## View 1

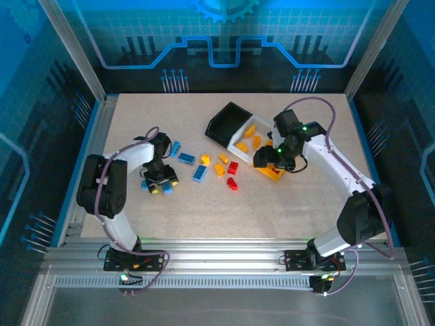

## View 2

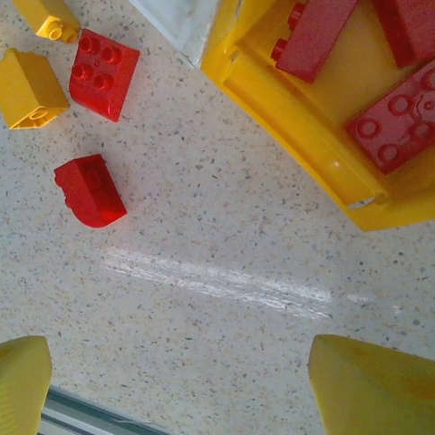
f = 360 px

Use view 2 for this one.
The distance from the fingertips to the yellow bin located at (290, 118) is 12.1cm.
